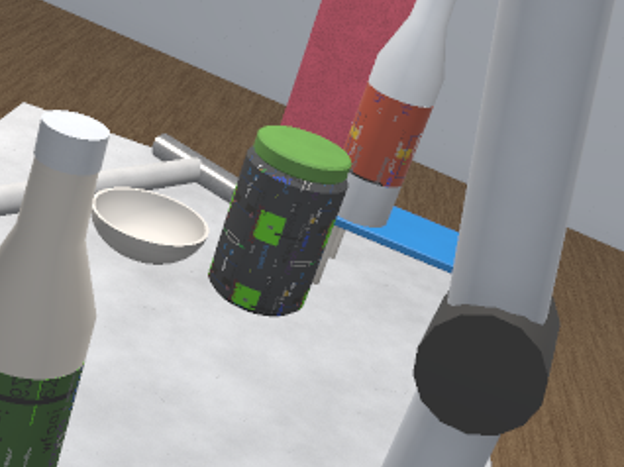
the bowl at x=148, y=224 range from camera	91.9 cm
the bottle at x=401, y=99 / the hammer at x=144, y=177 distance	26.3 cm
farther object (the hammer at x=144, y=177 | the point at x=575, y=157)	The hammer at x=144, y=177
farthest of the point at x=393, y=226 and the point at x=338, y=81	The point at x=338, y=81
lens-to-bottle at x=401, y=99 distance	87.0 cm
